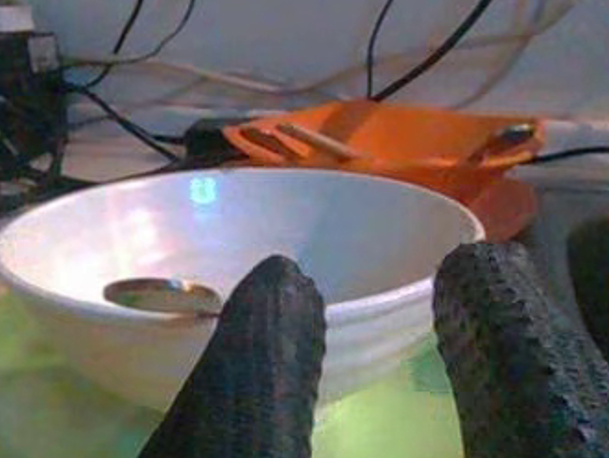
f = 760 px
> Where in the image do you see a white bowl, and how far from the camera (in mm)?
218,265, 313 mm
